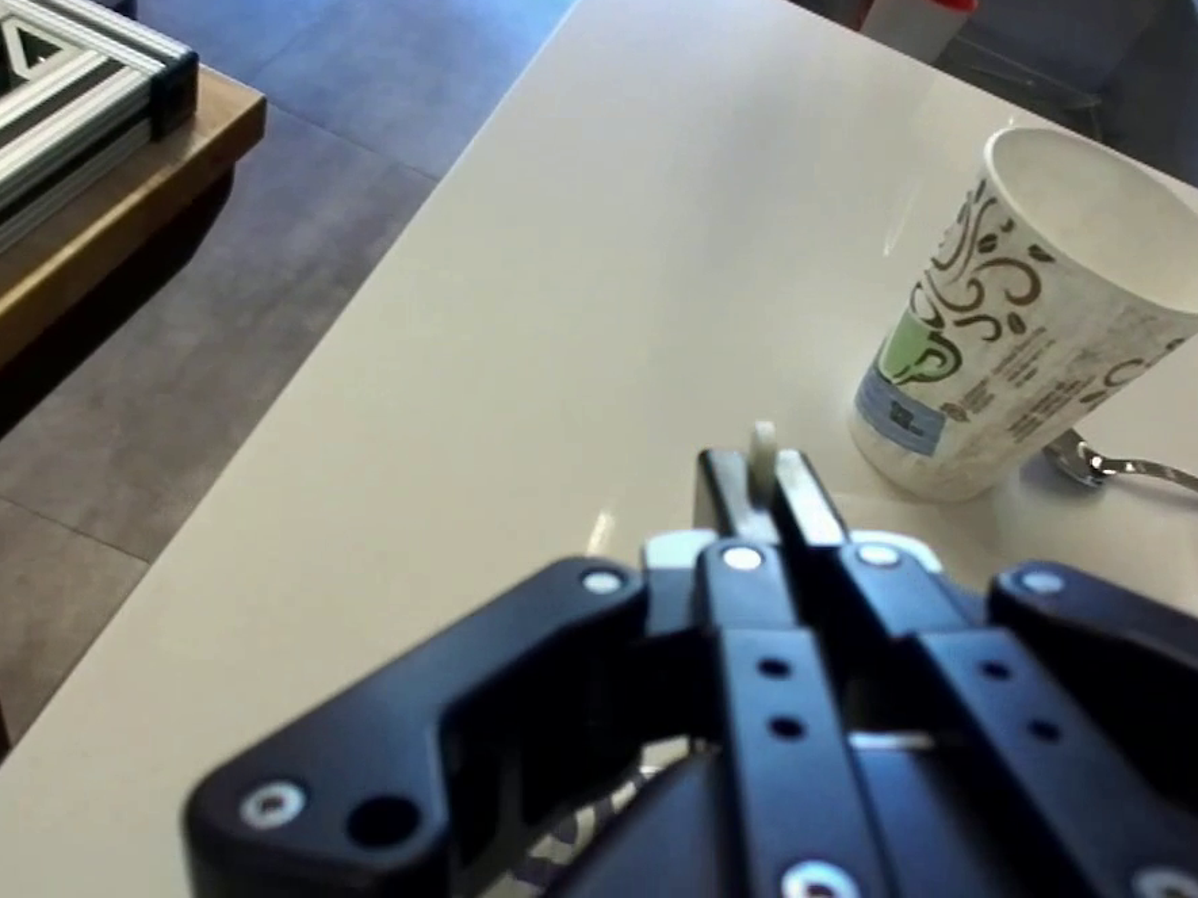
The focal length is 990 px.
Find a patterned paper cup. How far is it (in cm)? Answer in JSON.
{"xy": [1080, 272], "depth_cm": 27.7}
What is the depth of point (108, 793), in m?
0.222
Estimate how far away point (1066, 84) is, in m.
1.110
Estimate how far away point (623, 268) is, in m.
0.399
